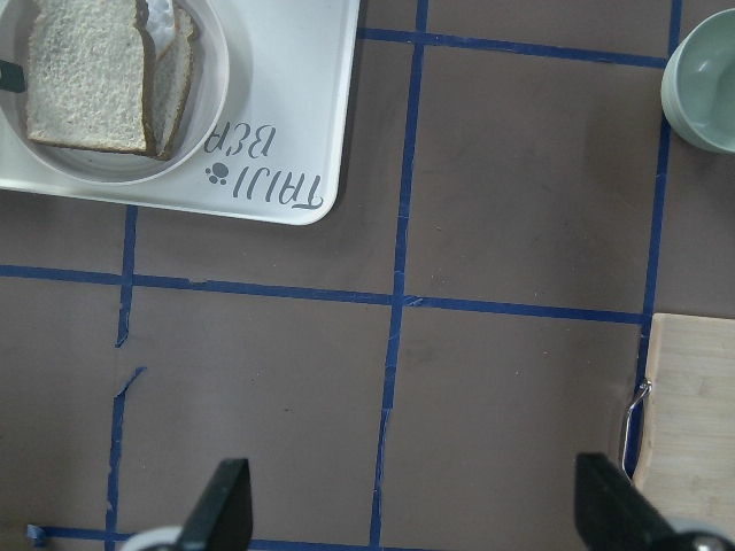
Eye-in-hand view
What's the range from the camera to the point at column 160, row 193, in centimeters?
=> Approx. 47.7 centimeters.
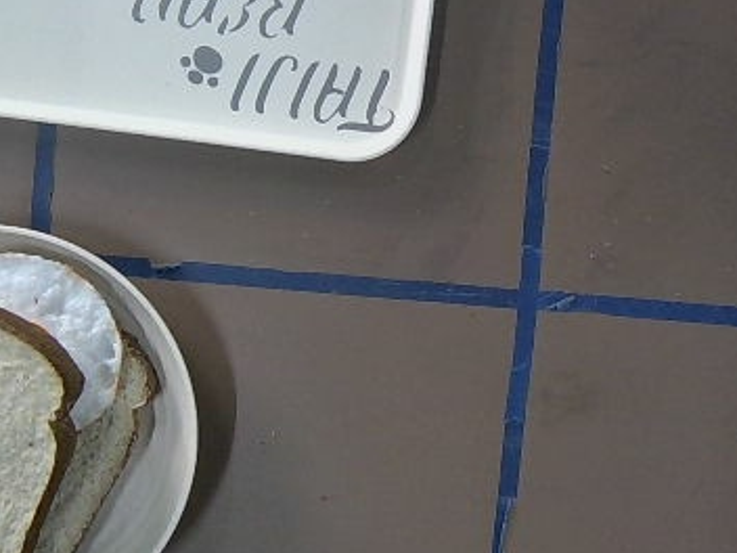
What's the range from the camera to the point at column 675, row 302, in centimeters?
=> Approx. 48.7 centimeters.
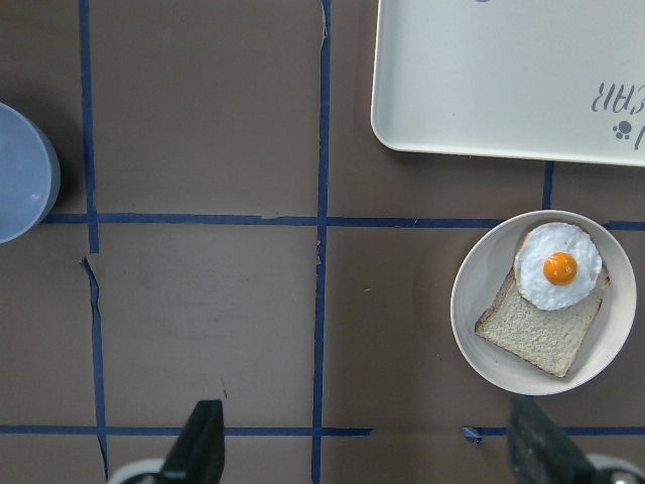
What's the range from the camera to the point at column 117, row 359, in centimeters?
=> Approx. 50.7 centimeters.
